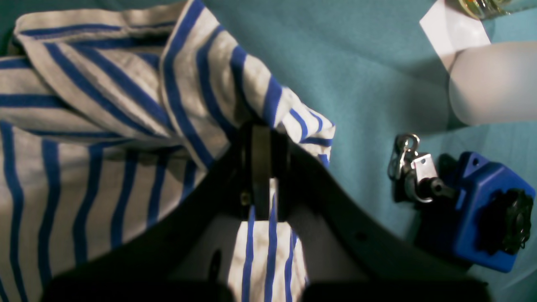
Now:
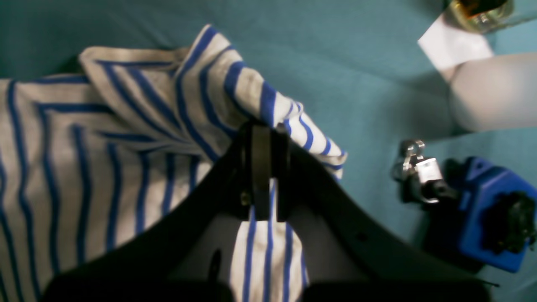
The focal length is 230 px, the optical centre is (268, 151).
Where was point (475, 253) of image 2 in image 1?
[470, 254]
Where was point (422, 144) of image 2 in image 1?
[417, 139]
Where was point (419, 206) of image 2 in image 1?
[412, 205]
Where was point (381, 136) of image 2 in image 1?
[376, 130]
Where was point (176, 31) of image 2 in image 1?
out of view
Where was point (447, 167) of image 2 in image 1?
[440, 163]
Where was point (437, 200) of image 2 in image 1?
[431, 199]
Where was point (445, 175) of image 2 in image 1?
[439, 172]
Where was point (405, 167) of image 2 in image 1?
[400, 164]
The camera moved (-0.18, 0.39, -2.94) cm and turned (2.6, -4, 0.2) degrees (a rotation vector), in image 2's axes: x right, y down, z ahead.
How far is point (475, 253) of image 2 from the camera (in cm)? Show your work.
Same point in image 1: (470, 254)
Lens distortion: small
Corrected for the turn = (470, 254) rotated by (-2.6, 4, -0.2) degrees = (506, 274)
Disparity in x = 506 - 475 = 31 px
Pixels from centre = 506 - 268 = 238 px
Depth = (focal length * move right - pixels from centre * move ahead) / disparity = (230 * (-0.18) - 238 * (-2.94)) / 31 = (-41.4 - (-699.72)) / 31 = 658.32 / 31 = 21.2 cm
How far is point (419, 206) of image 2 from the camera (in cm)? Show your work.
Same point in image 1: (412, 205)
Lens distortion: small
Corrected for the turn = (412, 205) rotated by (-2.6, 4, -0.2) degrees = (438, 219)
Disparity in x = 438 - 419 = 19 px
Pixels from centre = 438 - 268 = 170 px
Depth = (focal length * move right - pixels from centre * move ahead) / disparity = (230 * (-0.18) - 170 * (-2.94)) / 19 = (-41.4 - (-499.8)) / 19 = 458.4 / 19 = 24.1 cm
